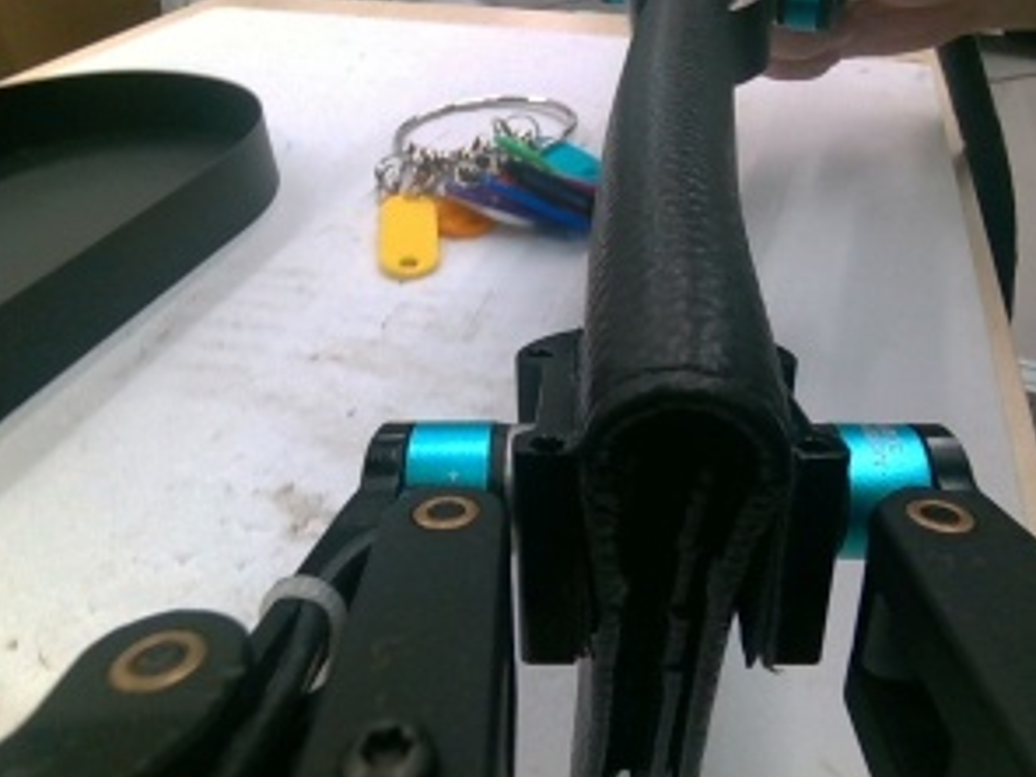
Input: If one sentence says the tray at <43, 197> is not left of centre and another says the tray at <43, 197> is not right of centre, which sentence is correct, the second or the first? Answer in JSON.
Output: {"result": "the second"}
Input: If the left half of the photo were blacked out, could you still see the part of the tray at <43, 197>? Answer in JSON.
Output: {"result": "no"}
